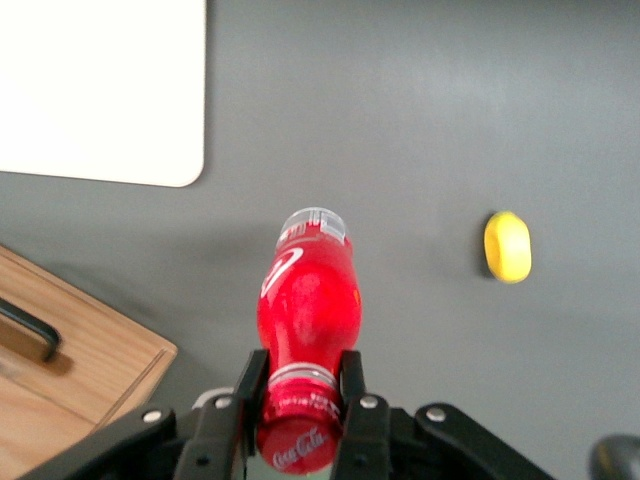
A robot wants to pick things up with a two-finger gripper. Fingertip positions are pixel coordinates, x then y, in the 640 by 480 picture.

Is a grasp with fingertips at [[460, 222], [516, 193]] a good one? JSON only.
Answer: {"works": false, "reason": "misses"}

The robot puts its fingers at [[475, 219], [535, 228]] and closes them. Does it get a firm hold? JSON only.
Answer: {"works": true}

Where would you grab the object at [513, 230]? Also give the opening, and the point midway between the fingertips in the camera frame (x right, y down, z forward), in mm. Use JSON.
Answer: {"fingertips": [[475, 258], [532, 231]], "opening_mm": 77, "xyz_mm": [225, 6, 482]}

